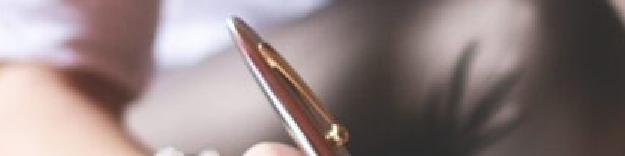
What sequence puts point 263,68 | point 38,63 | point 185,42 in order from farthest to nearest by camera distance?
1. point 185,42
2. point 38,63
3. point 263,68

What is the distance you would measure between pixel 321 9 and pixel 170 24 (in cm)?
12

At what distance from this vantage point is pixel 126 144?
44 centimetres

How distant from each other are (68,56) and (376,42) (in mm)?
129

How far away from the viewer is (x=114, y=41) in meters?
0.50

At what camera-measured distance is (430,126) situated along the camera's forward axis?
535 mm

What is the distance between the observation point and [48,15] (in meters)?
0.49

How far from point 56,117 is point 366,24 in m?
0.14

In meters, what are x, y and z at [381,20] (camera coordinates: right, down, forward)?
(0.03, -0.02, 0.54)

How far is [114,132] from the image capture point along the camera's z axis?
1.46 feet

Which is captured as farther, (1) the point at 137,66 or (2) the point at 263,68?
(1) the point at 137,66

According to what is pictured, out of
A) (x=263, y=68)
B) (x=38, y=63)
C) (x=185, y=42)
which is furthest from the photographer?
(x=185, y=42)

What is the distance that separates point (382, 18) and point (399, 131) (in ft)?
0.16

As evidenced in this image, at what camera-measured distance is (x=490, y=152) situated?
52cm

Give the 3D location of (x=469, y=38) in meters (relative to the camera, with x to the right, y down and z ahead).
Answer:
(0.07, -0.02, 0.52)

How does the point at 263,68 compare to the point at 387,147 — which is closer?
the point at 263,68

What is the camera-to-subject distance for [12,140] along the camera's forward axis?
470 mm

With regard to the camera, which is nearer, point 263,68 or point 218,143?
point 263,68

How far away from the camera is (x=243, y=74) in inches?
21.6

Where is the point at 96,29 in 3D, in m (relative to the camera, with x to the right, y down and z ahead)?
(-0.08, -0.02, 0.49)

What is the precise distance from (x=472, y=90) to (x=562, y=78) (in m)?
0.04

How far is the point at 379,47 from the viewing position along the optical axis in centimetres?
54

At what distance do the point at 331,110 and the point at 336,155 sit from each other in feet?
0.76
